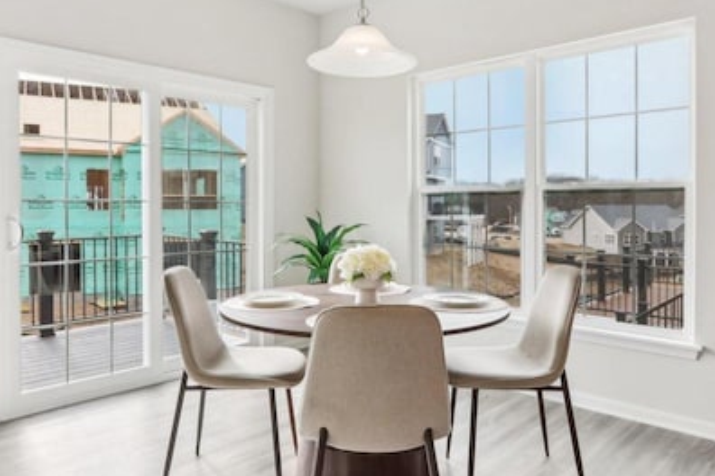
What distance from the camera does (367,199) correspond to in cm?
433

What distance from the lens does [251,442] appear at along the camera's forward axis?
278 centimetres

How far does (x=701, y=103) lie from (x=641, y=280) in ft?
3.19

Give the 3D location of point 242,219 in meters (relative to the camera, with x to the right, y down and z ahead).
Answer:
(-0.86, -0.15, 4.26)

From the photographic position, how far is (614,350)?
10.2ft

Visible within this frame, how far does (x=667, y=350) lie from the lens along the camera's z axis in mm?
2905

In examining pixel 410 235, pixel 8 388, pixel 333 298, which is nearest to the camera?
pixel 333 298

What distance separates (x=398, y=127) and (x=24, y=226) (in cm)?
245

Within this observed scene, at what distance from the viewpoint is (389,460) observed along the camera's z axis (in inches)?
83.9

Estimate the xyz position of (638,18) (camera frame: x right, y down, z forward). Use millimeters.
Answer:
(1481, -1161, 2915)

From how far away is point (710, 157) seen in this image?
2.73 metres

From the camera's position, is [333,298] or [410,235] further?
[410,235]

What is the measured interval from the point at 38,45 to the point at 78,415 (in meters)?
2.03

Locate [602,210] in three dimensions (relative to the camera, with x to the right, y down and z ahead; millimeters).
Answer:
(1399, -165, 3225)

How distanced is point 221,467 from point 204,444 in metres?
0.28

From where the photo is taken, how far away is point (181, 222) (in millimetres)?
3836

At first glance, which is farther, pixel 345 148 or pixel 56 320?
pixel 345 148

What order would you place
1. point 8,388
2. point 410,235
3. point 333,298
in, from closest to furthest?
point 333,298 < point 8,388 < point 410,235

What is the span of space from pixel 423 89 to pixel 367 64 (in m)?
1.54

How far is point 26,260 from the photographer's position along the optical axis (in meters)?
3.17

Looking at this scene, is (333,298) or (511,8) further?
(511,8)

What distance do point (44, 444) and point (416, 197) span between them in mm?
2656

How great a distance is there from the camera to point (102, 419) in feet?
10.2
